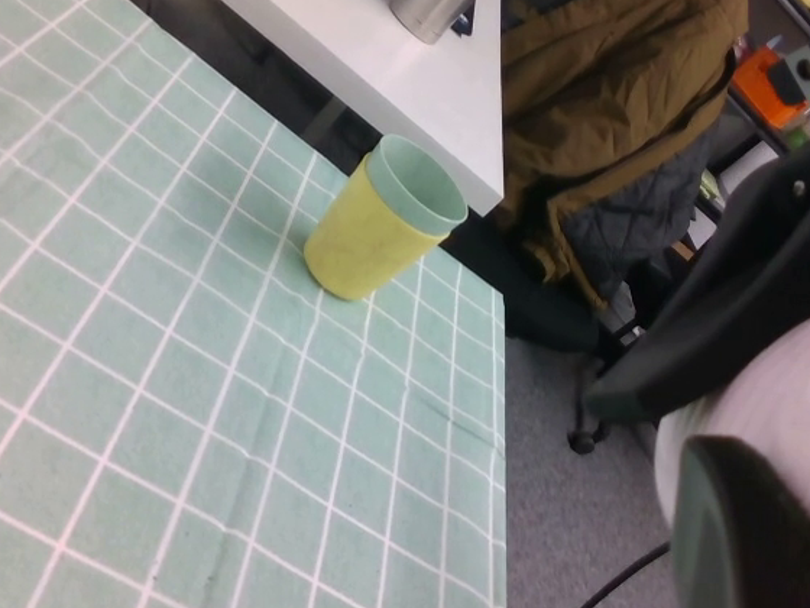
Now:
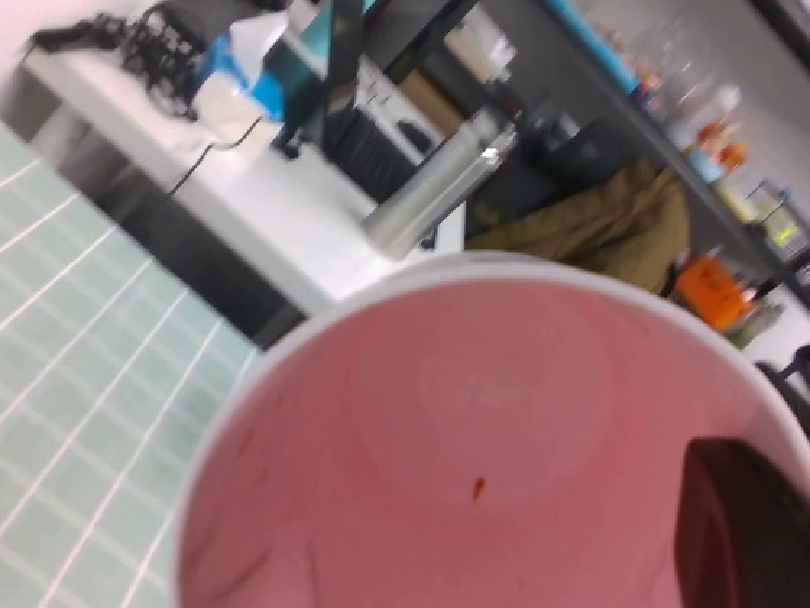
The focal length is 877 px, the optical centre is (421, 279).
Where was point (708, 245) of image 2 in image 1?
[766, 34]
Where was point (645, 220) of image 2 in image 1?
[703, 0]
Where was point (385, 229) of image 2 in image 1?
[414, 8]
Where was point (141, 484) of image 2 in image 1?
[157, 247]
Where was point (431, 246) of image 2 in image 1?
[467, 33]
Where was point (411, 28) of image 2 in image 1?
out of view
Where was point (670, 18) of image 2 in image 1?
out of view
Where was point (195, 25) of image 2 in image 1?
out of view
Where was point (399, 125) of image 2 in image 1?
out of view
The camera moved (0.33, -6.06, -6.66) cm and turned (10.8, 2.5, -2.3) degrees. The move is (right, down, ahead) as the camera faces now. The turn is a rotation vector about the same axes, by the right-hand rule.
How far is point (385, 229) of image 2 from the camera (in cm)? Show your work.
Same point in image 1: (414, 8)
Lens distortion: small
With the camera's turn undone = (414, 8) rotated by (-10.8, -2.5, 2.3) degrees = (384, 180)
Parallax in y = 180 - 229 = -49 px
Pixels from centre = 180 - 279 = -99 px
Depth = (focal length * move down - pixels from centre * move ahead) / parallax = (877 * (-6.06) - (-99) * (-6.66)) / (-49) = (-5314.62 - 659.34) / (-49) = -5973.96 / (-49) = 121.9 cm
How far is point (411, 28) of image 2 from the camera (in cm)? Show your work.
Same point in image 1: out of view, so can't triangulate
Depth: about 273.4 cm
